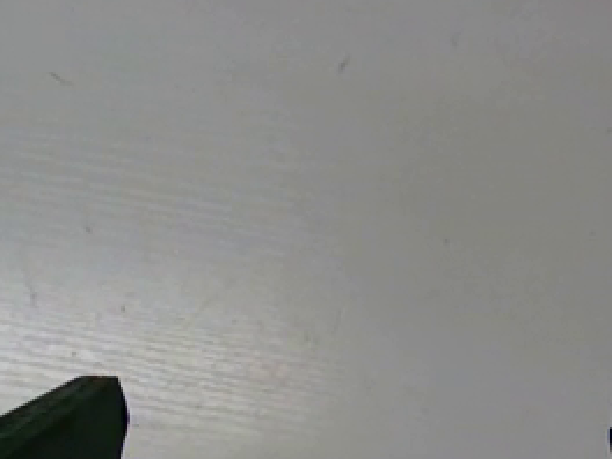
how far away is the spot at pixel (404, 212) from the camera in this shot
38.2 centimetres

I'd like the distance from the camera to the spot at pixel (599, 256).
38.2 centimetres

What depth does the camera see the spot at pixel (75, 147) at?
38.2 centimetres

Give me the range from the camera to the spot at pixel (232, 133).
38.7 centimetres

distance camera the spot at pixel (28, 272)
36.9 centimetres

